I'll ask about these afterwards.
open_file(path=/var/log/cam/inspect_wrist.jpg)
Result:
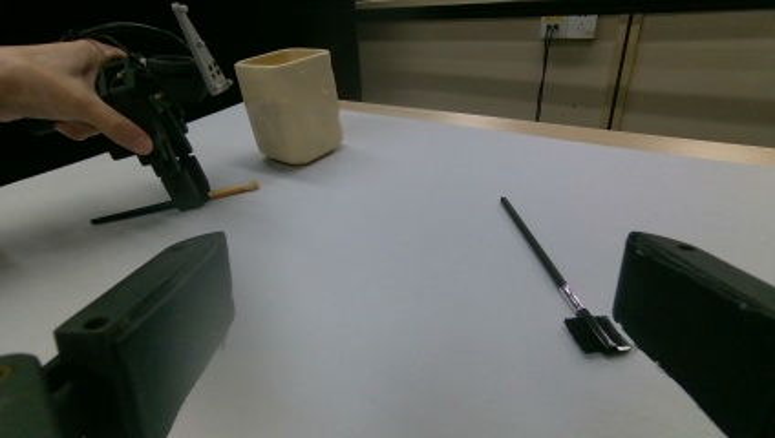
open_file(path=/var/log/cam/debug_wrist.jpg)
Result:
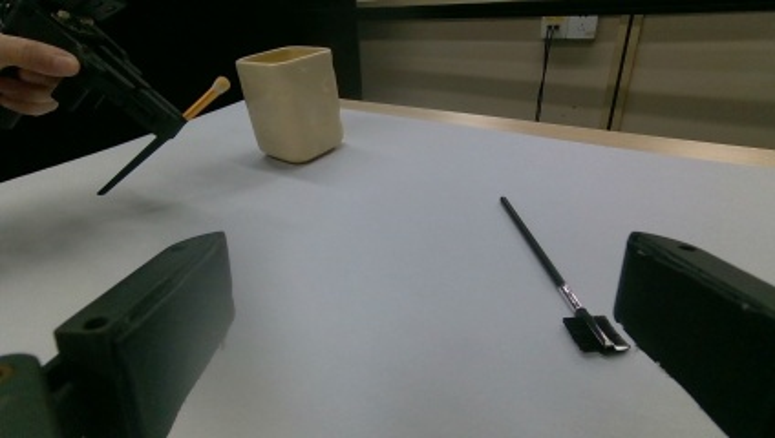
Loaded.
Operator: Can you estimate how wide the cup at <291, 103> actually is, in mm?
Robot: 99 mm.
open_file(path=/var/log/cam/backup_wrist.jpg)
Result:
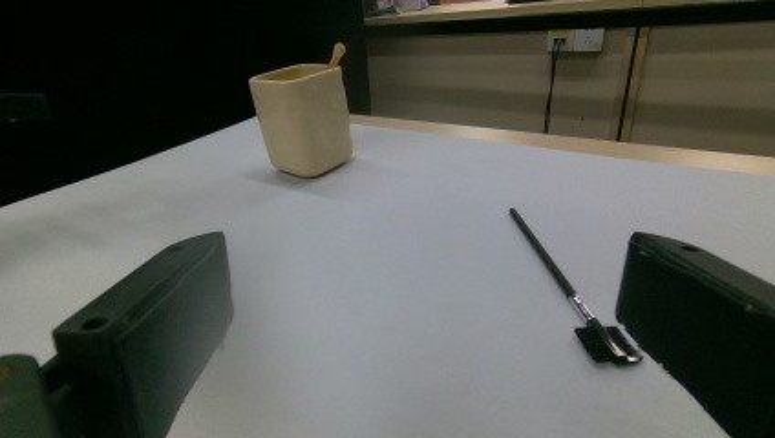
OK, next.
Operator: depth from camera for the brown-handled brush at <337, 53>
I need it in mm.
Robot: 426 mm.
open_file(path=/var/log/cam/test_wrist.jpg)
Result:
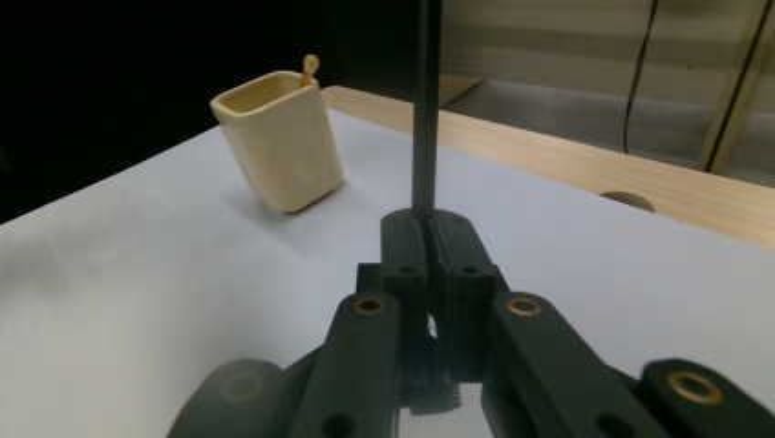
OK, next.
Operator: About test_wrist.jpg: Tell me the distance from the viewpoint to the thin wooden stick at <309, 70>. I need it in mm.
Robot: 333 mm.
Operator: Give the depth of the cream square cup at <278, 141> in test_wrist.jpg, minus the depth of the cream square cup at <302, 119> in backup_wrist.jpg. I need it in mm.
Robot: -73 mm.
